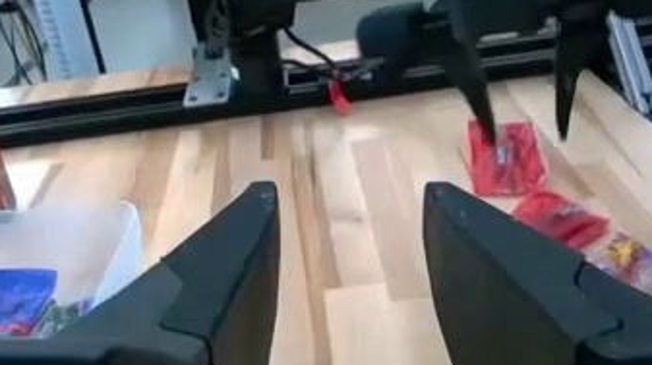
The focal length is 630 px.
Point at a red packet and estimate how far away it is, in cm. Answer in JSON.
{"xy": [507, 167], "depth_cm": 53.1}
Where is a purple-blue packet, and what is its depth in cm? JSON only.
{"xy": [0, 296], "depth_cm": 42.7}
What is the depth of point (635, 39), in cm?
62.0
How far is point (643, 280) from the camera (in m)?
0.399
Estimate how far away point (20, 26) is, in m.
1.167
